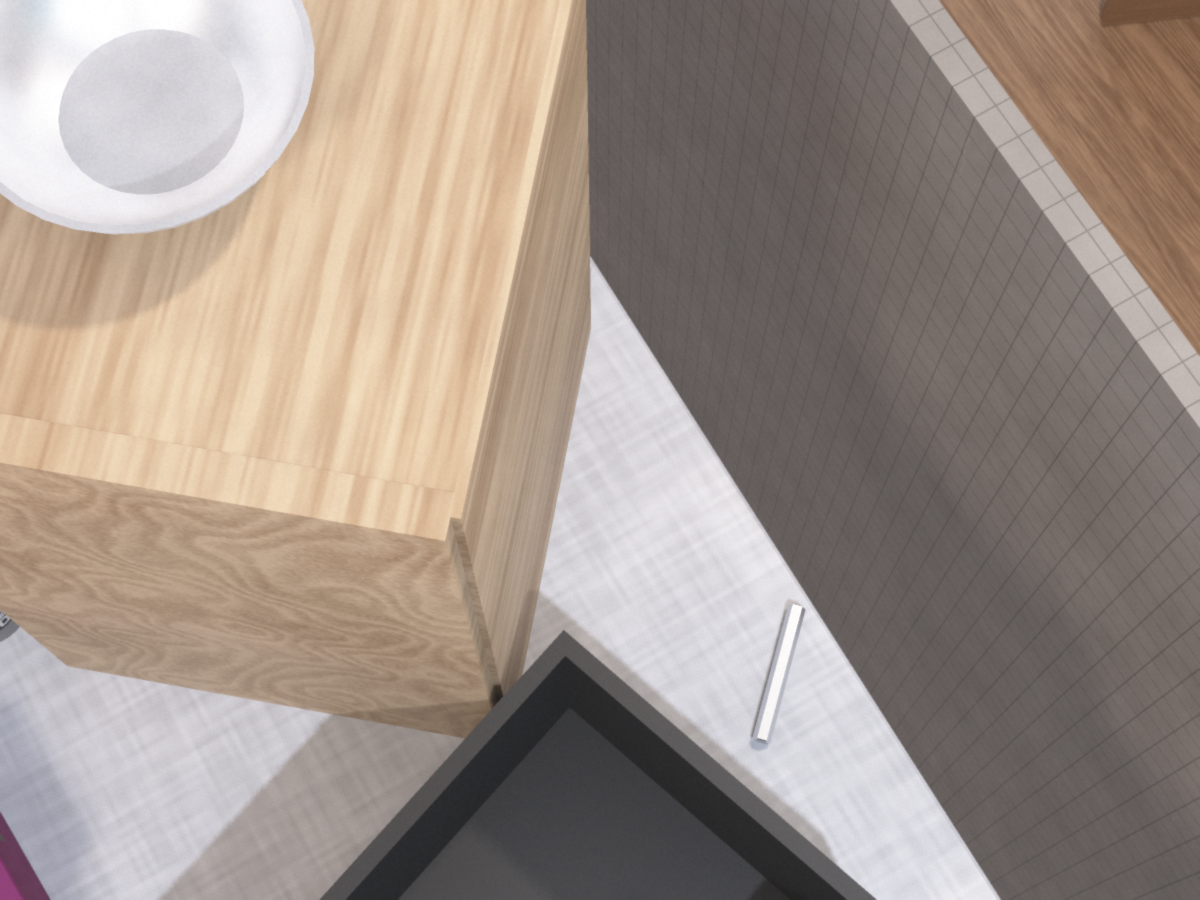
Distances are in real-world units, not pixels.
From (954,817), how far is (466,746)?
89.5cm

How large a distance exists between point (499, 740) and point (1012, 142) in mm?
365

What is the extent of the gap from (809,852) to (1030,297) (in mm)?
304

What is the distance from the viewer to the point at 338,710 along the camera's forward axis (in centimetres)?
97.8

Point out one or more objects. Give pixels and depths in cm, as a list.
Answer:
- bowl (146, 106): 68.4 cm

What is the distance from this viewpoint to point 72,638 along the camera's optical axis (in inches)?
36.37

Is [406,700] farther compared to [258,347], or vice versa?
[406,700]

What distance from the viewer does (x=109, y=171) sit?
676 millimetres

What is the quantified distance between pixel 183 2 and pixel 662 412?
0.42 m

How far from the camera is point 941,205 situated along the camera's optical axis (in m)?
1.02

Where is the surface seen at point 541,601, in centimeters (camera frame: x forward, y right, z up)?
(101.0, -3.0, -7.7)

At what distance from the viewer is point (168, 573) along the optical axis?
75.6 cm

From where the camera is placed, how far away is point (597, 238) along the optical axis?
70.42 inches

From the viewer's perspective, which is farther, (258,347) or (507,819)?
(507,819)

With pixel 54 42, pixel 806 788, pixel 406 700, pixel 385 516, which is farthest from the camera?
pixel 806 788

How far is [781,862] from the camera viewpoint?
892 millimetres

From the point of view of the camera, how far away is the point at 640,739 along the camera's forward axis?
90.9 cm

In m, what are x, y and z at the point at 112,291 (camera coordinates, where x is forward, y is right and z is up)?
(0.666, -0.164, 0.053)
